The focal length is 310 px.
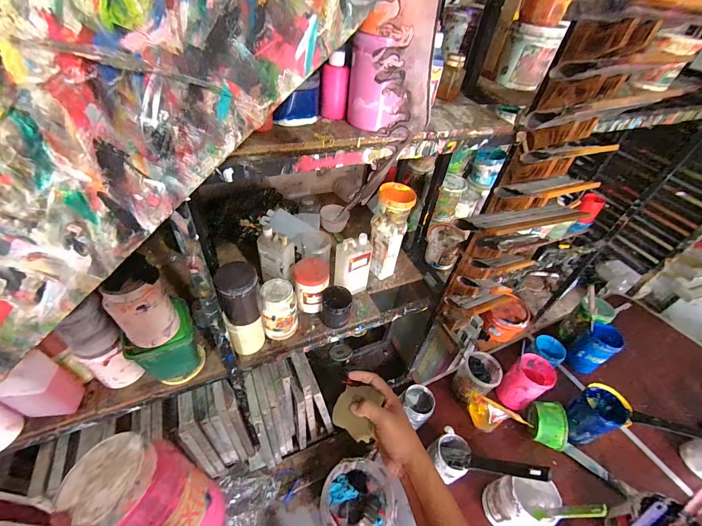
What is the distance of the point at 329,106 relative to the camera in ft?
1.80

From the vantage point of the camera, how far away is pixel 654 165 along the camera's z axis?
46.37 inches

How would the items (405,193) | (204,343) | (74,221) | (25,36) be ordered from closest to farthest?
(25,36) → (74,221) → (204,343) → (405,193)

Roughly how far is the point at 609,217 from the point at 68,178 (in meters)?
1.78

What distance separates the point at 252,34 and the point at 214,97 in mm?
49

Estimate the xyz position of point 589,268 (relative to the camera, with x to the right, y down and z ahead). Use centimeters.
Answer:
(149.8, 3.6, 196.0)

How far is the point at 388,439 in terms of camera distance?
401mm

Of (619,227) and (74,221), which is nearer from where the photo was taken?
(74,221)

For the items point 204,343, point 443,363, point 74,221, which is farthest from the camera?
point 443,363

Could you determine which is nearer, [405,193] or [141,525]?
[141,525]

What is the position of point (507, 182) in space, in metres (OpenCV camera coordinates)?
(0.363, -0.186, 0.720)

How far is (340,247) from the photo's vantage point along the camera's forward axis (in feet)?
2.94

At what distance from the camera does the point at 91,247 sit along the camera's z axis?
25.8cm

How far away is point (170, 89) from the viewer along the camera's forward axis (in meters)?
0.21

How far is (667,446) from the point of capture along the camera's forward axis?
807 millimetres

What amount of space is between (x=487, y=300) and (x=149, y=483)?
84.3 centimetres

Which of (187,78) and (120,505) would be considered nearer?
(187,78)

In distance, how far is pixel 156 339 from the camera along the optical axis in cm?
64.0

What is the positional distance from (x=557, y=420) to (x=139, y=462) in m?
0.88

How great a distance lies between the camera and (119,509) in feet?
0.90

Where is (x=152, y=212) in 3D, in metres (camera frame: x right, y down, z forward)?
(-0.165, -0.042, 0.259)

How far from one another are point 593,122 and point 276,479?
139.3 cm

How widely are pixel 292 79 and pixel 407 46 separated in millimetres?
98
